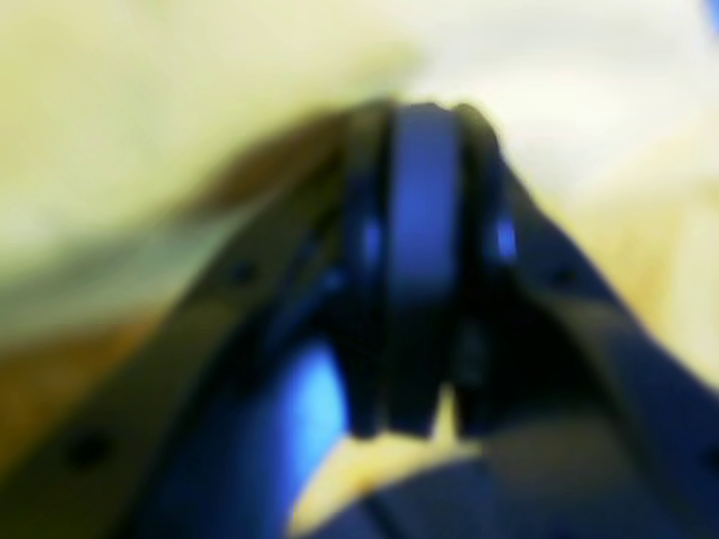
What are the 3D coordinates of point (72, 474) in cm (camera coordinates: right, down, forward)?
(-2.2, 1.6, 6.5)

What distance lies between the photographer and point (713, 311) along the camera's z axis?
0.185 m

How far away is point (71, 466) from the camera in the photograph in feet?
0.218

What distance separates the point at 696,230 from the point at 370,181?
4.17 inches

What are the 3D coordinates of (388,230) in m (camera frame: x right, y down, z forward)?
(0.004, -0.005, 0.097)

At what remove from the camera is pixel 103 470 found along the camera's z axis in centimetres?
6.5

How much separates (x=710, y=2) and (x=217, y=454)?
0.236 meters

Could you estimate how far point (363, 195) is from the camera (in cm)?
9.9

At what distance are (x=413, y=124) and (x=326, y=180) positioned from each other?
0.014m

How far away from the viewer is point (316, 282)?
3.57 inches

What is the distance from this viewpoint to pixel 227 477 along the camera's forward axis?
77 millimetres

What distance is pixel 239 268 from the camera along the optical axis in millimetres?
91

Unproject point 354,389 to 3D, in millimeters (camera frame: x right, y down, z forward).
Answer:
(0, 15, 105)

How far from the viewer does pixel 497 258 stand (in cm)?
9.2

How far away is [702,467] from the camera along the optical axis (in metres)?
0.063
